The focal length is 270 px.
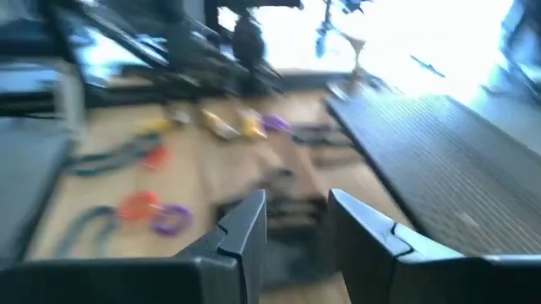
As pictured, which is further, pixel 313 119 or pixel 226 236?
pixel 313 119

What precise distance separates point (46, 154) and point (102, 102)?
0.17 meters

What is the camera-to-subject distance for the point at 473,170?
0.31 meters

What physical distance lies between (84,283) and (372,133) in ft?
1.16

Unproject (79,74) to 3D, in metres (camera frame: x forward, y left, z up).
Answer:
(0.538, 0.391, 0.154)

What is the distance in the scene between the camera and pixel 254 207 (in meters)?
0.09

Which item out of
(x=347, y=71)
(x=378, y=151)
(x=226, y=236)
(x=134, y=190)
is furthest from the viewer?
(x=347, y=71)

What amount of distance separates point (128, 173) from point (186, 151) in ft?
0.34

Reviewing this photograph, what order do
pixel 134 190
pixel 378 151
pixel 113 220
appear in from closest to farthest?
pixel 378 151
pixel 113 220
pixel 134 190

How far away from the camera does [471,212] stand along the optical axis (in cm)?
26.0

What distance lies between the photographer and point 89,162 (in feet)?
1.53

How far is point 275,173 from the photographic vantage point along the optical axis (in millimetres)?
480

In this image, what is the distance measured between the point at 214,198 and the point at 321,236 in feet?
0.57

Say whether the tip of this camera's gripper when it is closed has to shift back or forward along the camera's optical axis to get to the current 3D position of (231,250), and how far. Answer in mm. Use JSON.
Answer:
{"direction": "back", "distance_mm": 49}

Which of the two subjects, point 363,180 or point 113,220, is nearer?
point 113,220

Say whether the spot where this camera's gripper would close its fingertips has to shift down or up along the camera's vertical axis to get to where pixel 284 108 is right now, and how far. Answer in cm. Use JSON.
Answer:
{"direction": "up", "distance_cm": 12.1}

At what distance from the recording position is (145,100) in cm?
62.5

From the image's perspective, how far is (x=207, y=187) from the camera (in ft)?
1.46

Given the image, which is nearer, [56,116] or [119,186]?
[119,186]

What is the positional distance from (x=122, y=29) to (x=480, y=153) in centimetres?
62.2

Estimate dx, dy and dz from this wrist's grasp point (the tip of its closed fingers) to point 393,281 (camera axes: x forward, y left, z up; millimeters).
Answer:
(-50, -15, -10)

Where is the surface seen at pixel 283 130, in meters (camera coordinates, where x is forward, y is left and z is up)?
(0.580, -0.017, 0.045)

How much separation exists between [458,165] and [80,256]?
0.47m

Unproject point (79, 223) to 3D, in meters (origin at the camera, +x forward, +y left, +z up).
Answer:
(0.379, 0.274, -0.100)

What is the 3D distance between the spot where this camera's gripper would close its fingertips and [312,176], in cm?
37.7

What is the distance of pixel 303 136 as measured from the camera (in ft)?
1.85

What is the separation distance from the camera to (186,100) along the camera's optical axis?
2.125ft
